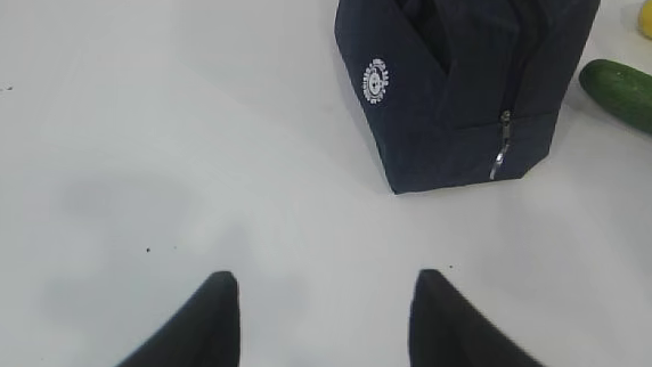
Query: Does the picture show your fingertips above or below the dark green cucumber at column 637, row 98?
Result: below
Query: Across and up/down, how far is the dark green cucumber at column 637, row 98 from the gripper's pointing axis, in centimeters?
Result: 24.3 to the right, then 3.7 down
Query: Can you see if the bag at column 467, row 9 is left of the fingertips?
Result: no
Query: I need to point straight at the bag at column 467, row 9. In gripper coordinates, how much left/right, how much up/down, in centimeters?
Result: 8.1 to the right, then 4.0 up
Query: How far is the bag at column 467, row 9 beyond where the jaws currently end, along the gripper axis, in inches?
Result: 8.7
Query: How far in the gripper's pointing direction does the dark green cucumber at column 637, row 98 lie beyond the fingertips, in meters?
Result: 0.323
